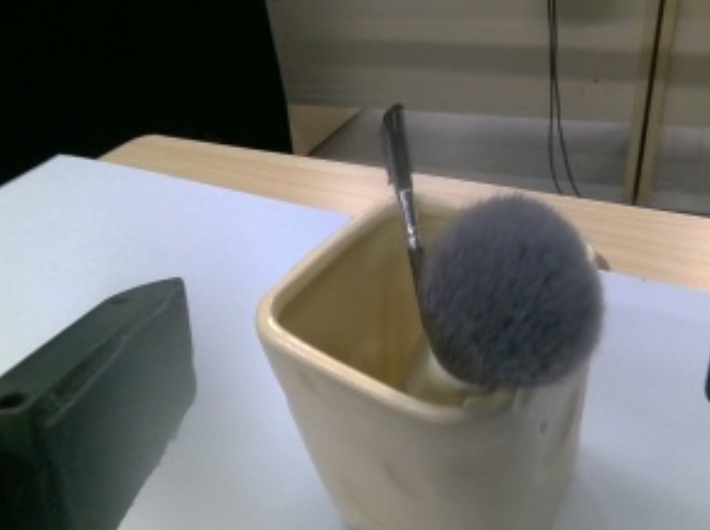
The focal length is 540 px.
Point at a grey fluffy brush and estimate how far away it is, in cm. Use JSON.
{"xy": [512, 290], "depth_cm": 8.6}
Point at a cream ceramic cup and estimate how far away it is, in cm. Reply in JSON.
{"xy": [433, 420], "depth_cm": 12.0}
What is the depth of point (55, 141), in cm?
88.7
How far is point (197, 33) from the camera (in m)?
1.095
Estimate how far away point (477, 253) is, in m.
0.090
